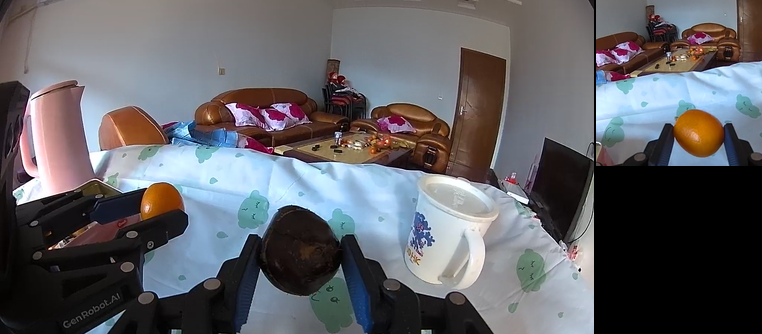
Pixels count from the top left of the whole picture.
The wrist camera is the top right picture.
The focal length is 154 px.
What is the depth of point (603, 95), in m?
0.27
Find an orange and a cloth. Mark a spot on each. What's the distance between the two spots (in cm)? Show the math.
Orange: at (699, 133), depth ≈ 10.3 cm
Cloth: at (652, 98), depth ≈ 29.4 cm
Offset across the image ≈ 9.1 cm
Depth offset = 29.4 - 10.3 = 19.1 cm
Total distance = √(offset across the image² + depth offset²) = √(9.1² + 19.1²) = 21.2 cm
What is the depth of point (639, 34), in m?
3.78
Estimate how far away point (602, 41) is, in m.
2.35
